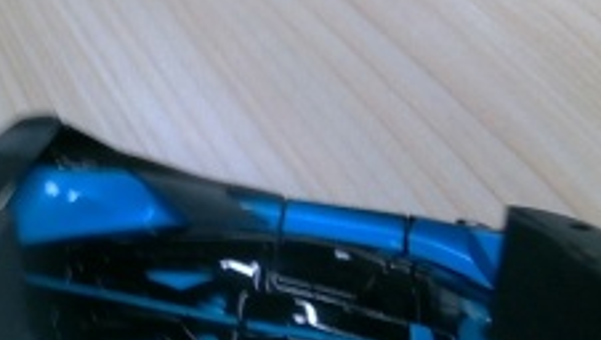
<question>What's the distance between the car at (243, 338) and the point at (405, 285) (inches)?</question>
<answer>1.2 inches</answer>
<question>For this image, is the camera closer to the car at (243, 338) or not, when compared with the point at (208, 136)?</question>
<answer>Yes</answer>
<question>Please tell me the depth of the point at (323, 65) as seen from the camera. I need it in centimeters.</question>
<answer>16.6 centimeters</answer>
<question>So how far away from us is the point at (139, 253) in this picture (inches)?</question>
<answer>4.0 inches</answer>
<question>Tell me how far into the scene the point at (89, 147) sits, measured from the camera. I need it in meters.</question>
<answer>0.110 meters</answer>
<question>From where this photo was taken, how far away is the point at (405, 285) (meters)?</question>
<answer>0.104 meters</answer>
